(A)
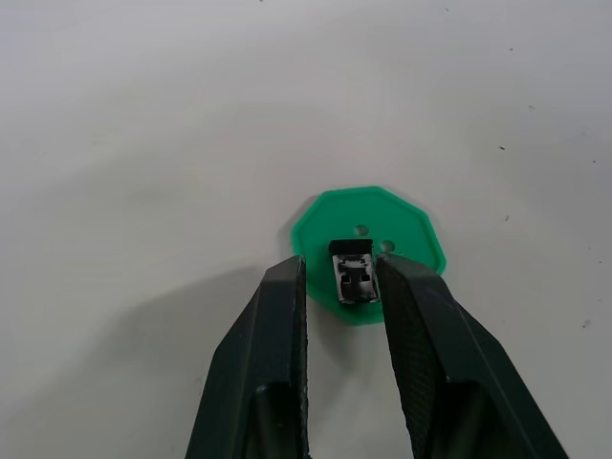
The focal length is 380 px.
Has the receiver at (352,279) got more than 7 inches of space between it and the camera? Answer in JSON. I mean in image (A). {"estimate": false}
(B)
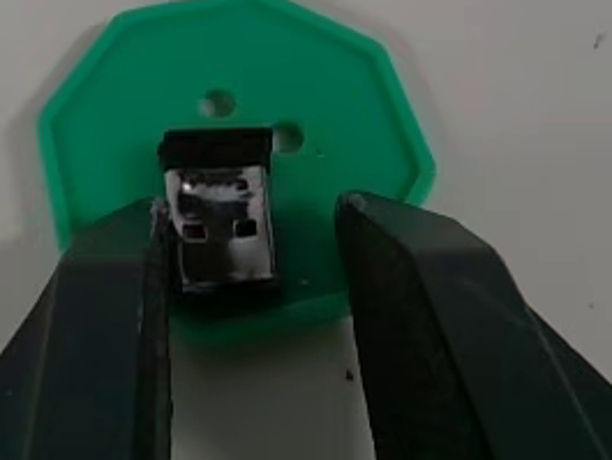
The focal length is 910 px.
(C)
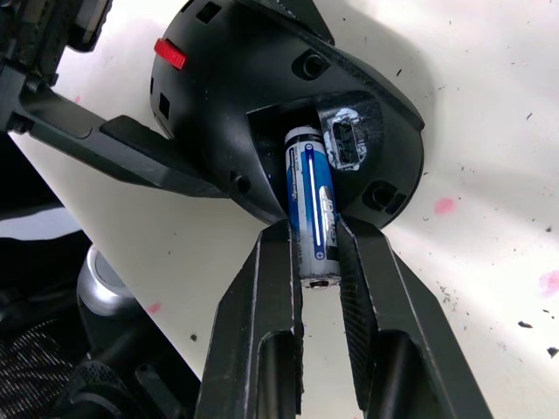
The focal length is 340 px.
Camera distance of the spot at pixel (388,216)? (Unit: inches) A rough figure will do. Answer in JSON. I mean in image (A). {"estimate_in": 5}
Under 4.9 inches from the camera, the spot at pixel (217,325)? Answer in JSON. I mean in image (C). {"estimate": true}
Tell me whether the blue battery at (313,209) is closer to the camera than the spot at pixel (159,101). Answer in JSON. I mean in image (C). {"estimate": true}
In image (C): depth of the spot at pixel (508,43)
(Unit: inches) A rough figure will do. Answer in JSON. {"estimate_in": 4}
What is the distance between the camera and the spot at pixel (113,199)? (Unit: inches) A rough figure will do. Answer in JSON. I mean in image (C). {"estimate_in": 7}
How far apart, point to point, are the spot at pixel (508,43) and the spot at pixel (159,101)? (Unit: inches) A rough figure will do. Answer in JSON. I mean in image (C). {"estimate_in": 5}
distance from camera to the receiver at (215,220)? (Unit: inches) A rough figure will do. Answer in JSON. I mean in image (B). {"estimate_in": 4}
